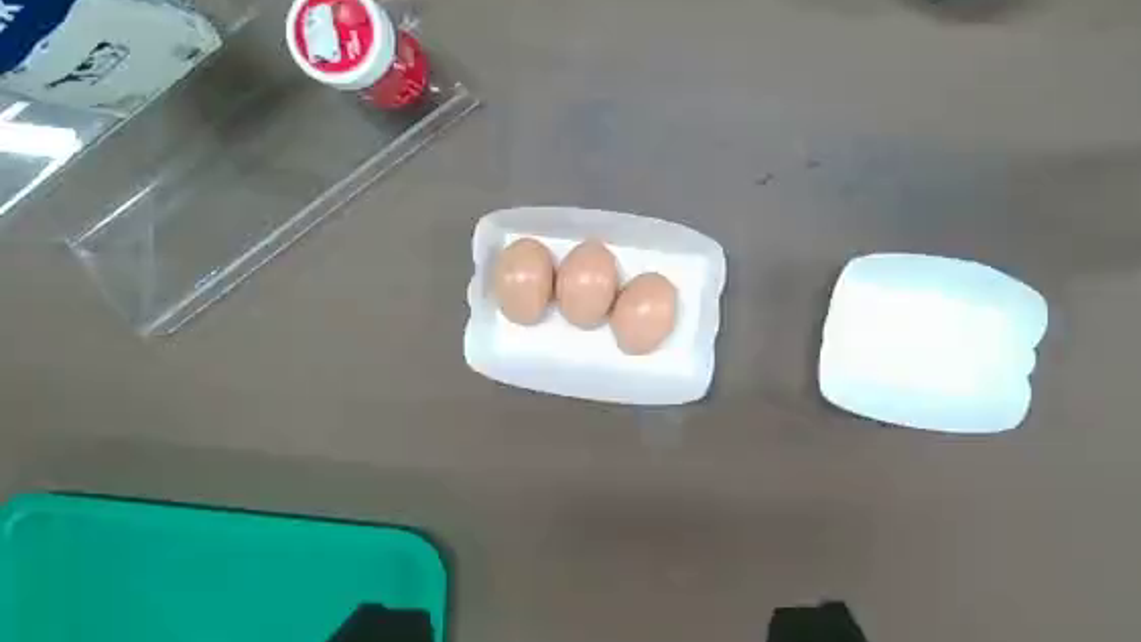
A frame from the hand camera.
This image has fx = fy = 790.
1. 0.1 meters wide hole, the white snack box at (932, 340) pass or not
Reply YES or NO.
NO
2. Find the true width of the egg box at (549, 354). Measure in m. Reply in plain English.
To fit around the egg box at (549, 354), the fingers should spread 0.178 meters.
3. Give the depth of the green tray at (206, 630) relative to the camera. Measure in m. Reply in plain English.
Seen from the camera, the green tray at (206, 630) lies at a depth of 0.603 meters.
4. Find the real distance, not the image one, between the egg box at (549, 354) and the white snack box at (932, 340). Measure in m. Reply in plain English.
From the egg box at (549, 354) to the white snack box at (932, 340) it is 0.270 meters.
